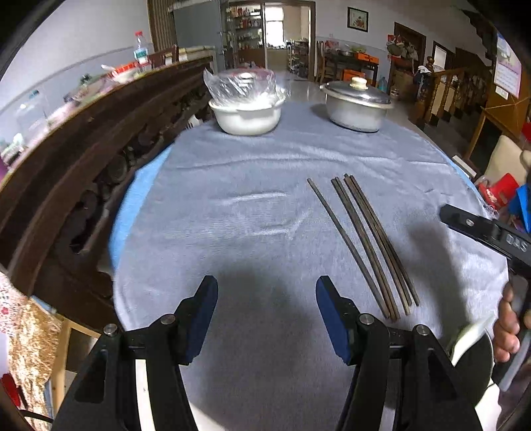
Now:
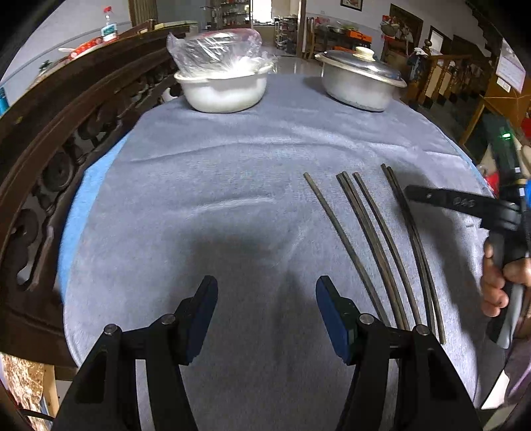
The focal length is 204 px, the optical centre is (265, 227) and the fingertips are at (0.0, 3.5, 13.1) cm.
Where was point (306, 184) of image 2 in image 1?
[308, 186]
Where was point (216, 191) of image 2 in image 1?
[243, 189]
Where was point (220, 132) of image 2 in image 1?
[246, 150]
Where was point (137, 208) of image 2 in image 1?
[185, 199]
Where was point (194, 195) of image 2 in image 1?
[227, 191]
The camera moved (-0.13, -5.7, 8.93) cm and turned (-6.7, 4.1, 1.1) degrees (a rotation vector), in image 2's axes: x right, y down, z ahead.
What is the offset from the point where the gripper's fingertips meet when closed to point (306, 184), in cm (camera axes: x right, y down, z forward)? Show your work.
Same point in image 1: (308, 186)
Lens distortion: small
With the camera's turn undone = (308, 186) rotated by (6.7, -4.1, -1.1) degrees = (293, 160)
Shift in y = 160 - 184 = -24 px
Pixels from centre = 160 - 227 = -67 px
Depth = (focal length × move down - pixels from centre × move ahead) / shift = (204 × (-5.7) - (-67) × 8.93) / (-24) = (-1162.8 - (-598.31)) / (-24) = -564.49 / (-24) = 23.5 cm
Right of the camera ≈ 4.9 cm
Down from the camera ≈ -5.0 cm
From the fingertips = (right, down, depth) - fingertips = (4.9, -5.0, 23.5) - (0.0, 3.5, 13.1) = (4.9, -8.5, 10.4) cm
Would closing now pinch that exact spot? no
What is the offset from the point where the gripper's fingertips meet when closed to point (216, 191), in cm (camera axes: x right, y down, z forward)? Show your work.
Same point in image 1: (243, 189)
Lens distortion: small
With the camera's turn undone = (243, 189) rotated by (6.7, -4.1, -1.1) degrees = (226, 164)
Shift in y = 164 - 191 = -27 px
Pixels from centre = 164 - 227 = -63 px
Depth = (focal length × move down - pixels from centre × move ahead) / shift = (204 × (-5.7) - (-63) × 8.93) / (-27) = (-1162.8 - (-562.59)) / (-27) = -600.21 / (-27) = 22.2 cm
Right of the camera = (x - centre x) × depth / focal length = (216 - 265) × 22.2 / 204 = -5.3 cm
Down from the camera = (y - centre y) × depth / focal length = (191 - 227) × 22.2 / 204 = -3.9 cm
From the fingertips = (right, down, depth) - fingertips = (-5.3, -3.9, 22.2) - (0.0, 3.5, 13.1) = (-5.3, -7.4, 9.1) cm
Would closing now pinch that exact spot? no
